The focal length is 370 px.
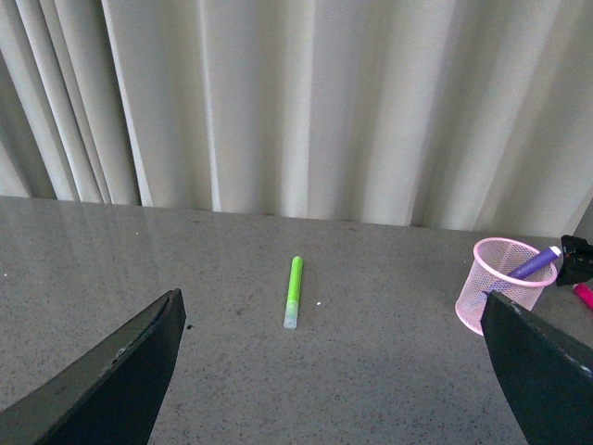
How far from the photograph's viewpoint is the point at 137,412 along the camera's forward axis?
0.078m

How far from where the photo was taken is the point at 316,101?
0.566m

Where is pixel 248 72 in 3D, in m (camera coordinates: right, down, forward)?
(-0.073, -0.241, 0.571)

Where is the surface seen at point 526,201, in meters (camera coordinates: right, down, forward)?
(0.425, -0.049, 0.676)

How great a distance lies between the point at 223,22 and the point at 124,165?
309 millimetres

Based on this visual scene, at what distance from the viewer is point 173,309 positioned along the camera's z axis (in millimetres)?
94

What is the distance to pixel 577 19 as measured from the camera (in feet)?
1.653

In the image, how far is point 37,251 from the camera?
1.878 ft

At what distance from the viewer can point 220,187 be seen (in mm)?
668

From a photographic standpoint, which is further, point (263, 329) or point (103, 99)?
point (103, 99)

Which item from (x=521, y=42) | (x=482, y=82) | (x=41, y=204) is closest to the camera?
(x=521, y=42)

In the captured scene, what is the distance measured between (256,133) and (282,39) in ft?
0.498

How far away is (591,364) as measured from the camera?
71mm

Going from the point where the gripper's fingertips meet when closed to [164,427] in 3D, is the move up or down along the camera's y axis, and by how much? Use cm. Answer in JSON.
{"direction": "down", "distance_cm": 16.4}

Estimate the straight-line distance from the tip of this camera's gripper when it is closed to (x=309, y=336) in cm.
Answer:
35.7

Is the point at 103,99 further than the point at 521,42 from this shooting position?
Yes

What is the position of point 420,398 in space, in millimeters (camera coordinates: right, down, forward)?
(127, 174, 375)

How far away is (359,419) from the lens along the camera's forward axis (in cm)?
35.3

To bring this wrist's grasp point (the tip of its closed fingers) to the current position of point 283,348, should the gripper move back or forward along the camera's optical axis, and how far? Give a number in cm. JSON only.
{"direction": "forward", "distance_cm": 32.3}

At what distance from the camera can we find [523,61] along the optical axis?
0.515 m

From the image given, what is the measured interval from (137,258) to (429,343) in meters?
0.432

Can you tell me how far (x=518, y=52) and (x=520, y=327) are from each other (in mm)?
568

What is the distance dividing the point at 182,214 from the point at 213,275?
20.3 cm

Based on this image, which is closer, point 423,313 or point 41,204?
point 423,313

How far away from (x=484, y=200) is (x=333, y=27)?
0.383 metres

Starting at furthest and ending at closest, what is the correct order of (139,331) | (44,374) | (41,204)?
(41,204)
(44,374)
(139,331)

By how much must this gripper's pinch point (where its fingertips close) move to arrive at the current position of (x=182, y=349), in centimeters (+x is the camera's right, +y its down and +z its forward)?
(-13.7, 11.7, 31.6)
